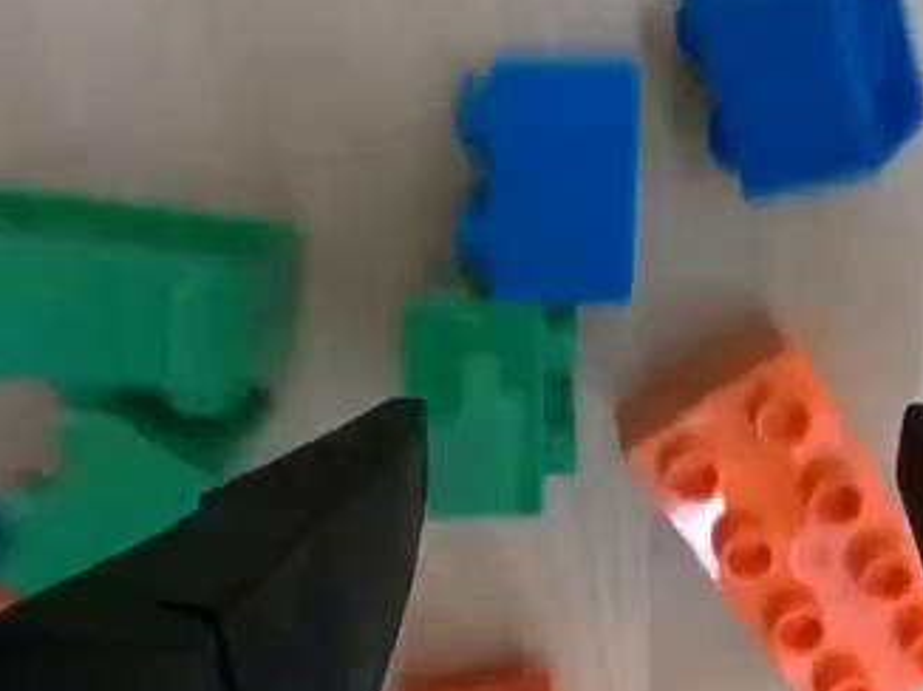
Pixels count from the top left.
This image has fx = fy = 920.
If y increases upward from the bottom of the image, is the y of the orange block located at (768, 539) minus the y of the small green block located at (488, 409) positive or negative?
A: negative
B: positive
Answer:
A
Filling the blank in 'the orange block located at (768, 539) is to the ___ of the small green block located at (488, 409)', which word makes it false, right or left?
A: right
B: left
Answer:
B
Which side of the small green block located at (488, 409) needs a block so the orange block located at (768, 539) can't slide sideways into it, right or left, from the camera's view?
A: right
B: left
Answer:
A
